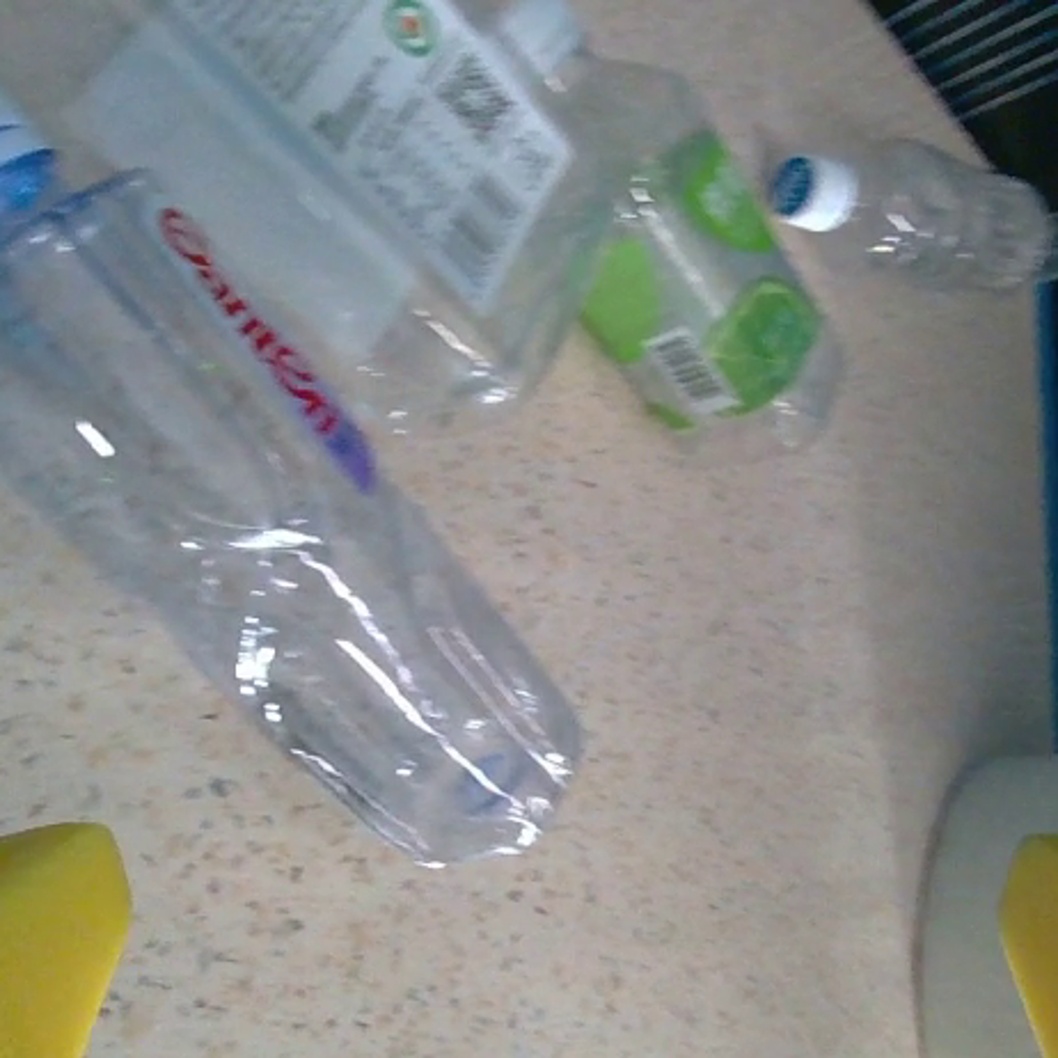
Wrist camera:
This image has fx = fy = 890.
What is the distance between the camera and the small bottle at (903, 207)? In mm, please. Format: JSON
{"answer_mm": 392}
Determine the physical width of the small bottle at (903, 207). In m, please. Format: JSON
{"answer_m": 0.054}
